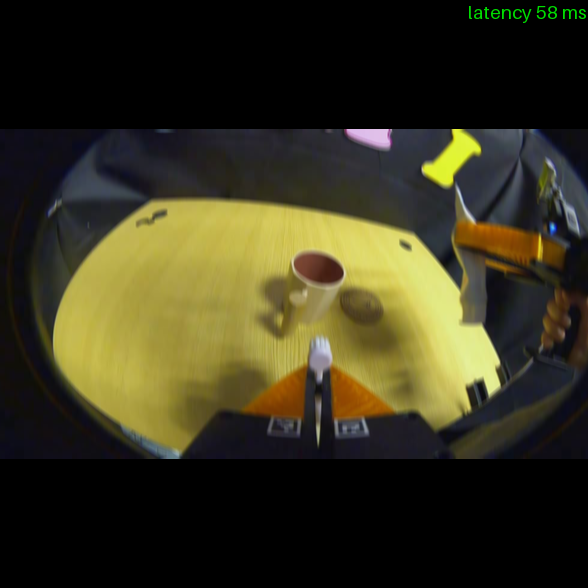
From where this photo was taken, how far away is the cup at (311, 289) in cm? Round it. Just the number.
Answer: 24
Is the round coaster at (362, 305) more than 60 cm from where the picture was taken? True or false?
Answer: False
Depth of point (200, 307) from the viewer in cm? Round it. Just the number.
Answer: 28
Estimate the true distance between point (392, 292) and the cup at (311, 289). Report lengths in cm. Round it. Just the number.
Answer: 25
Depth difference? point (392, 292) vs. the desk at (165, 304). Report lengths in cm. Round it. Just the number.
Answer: 12
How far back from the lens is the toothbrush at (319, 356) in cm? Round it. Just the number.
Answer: 11
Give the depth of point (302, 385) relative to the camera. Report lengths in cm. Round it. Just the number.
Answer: 11
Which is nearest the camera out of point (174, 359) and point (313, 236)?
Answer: point (174, 359)
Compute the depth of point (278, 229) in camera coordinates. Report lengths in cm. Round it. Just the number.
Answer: 48
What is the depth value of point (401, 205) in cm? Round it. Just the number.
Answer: 51
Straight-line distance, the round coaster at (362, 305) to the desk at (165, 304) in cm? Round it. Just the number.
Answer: 35
